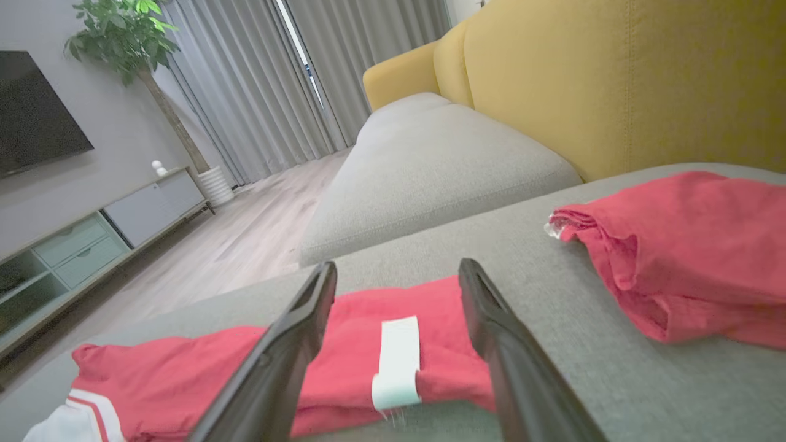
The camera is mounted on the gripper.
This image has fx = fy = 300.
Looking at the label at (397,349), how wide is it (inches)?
Approximately 1.0in
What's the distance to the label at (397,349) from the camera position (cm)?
Approximately 18.5cm
